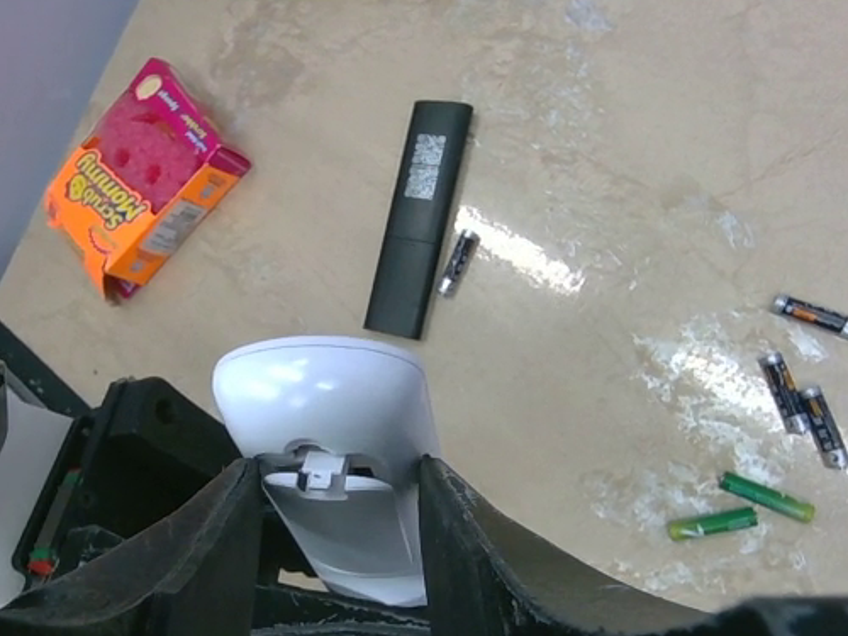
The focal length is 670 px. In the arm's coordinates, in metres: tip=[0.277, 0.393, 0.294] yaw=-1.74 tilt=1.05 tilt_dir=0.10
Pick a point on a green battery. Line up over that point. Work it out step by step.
Green battery: at (748, 490)
Spot straight below the gripper: (541, 471)
Offset right in the picture ≈ 0.107 m
Offset up in the picture ≈ -0.011 m
Picture right, in the arm's axes = (cos(yaw), sin(yaw)) = (cos(-1.74), sin(-1.74)) = (-0.168, -0.986)
Picture up, in the arm's axes = (-sin(yaw), cos(yaw)) = (0.986, -0.168)
Move = offset right · picture right + offset up · picture up = 0.107 · (-0.168, -0.986) + (-0.011) · (0.986, -0.168) = (-0.029, -0.104) m
Target = tip + move = (0.277, 0.393) + (-0.029, -0.104) = (0.248, 0.289) m
Distance to move = √((-0.029)² + (-0.104)²) = 0.108 m
Lined up before moving (within 0.02 m)? 0.108 ≥ 0.02, so no
